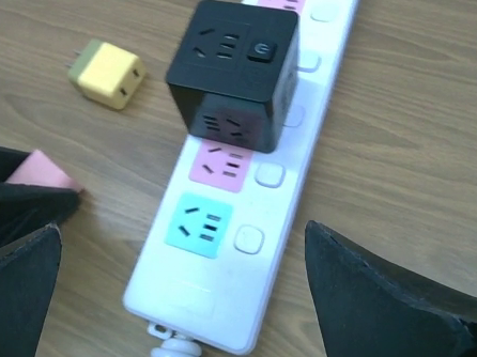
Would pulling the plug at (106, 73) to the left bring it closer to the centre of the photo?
no
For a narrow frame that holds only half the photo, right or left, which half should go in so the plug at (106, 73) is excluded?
right
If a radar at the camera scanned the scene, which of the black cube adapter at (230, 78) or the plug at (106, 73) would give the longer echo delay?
the plug
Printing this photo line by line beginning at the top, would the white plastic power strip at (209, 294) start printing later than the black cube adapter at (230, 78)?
yes
